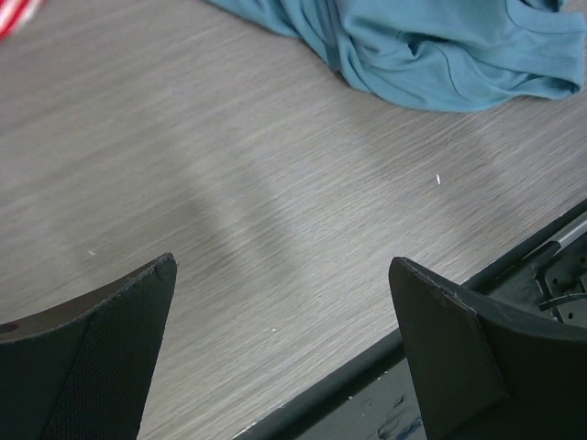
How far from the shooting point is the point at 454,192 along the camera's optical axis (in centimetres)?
32.4

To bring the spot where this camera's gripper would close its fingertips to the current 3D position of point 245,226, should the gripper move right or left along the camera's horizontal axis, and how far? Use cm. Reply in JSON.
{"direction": "left", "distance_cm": 3.4}

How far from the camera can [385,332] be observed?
30.8cm

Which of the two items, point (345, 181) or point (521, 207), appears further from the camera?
point (521, 207)

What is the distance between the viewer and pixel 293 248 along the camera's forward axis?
0.285 metres

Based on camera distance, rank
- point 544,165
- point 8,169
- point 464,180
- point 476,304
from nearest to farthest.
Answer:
point 476,304 → point 8,169 → point 464,180 → point 544,165

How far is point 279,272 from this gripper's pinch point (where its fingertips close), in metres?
0.135

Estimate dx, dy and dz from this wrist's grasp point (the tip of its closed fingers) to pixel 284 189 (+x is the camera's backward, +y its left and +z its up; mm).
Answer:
(-133, 4, 44)

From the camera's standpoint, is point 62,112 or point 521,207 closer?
point 62,112

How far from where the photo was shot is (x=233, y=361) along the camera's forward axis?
274 mm

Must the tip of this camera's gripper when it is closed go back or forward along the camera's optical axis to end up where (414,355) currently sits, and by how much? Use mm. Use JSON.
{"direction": "back", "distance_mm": 26}

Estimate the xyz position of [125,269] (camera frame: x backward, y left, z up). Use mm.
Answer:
(-253, 120, -33)

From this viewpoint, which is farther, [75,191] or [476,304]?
[75,191]

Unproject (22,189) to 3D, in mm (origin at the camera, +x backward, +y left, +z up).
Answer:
(-236, 180, 22)

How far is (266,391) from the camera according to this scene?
0.922 feet

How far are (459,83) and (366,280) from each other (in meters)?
0.182

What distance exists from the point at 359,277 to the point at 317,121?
5.21 inches

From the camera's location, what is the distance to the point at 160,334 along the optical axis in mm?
133

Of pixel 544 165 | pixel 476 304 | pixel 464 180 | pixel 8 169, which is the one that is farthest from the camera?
pixel 544 165

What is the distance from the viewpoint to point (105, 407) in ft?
0.302

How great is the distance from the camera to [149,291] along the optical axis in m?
0.122

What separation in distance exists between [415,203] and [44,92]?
292 millimetres

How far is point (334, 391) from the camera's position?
30.2 cm

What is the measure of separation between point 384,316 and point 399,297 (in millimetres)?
180

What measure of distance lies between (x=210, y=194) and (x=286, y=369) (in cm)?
15.0

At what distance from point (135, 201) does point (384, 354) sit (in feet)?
0.783

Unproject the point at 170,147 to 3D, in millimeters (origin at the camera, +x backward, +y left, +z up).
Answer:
(-260, 90, 54)
